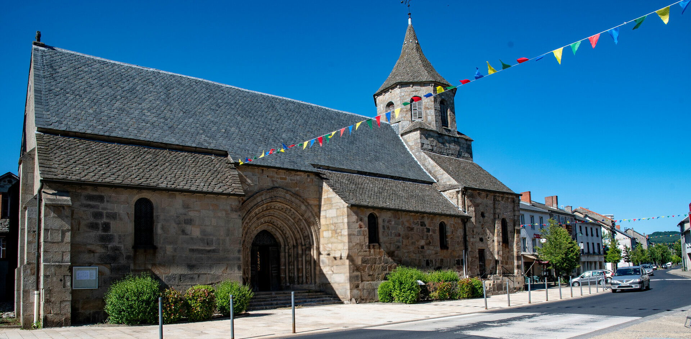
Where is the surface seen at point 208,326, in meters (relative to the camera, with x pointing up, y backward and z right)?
(-3.77, -12.31, -3.30)

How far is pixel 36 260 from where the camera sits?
13.2 meters

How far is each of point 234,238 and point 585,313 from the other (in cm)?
1041

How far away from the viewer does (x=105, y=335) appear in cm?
1073

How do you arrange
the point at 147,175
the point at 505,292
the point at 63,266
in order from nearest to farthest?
the point at 63,266, the point at 147,175, the point at 505,292

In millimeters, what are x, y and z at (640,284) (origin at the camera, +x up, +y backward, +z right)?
(-5128, -22750, 13137)

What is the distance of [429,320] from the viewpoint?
43.8 feet

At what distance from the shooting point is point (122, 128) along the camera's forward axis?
16.6 m

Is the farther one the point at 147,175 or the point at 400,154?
the point at 400,154

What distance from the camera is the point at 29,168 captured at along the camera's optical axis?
50.9 ft

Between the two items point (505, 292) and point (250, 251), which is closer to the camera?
point (250, 251)

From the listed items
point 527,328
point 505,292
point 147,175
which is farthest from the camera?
point 505,292

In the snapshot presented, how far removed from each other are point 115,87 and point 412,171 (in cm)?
1395

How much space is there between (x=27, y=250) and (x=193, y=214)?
4.37 m

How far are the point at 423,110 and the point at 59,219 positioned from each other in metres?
20.1

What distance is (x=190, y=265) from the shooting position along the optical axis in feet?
50.0

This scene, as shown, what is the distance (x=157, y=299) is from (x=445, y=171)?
16.2 metres

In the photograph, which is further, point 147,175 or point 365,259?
point 365,259

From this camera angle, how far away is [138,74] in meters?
19.8

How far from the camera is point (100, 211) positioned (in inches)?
549

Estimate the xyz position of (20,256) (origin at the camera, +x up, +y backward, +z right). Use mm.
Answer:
(-2447, -14359, -9153)

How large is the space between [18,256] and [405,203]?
13864mm

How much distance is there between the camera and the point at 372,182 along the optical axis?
22.2 metres
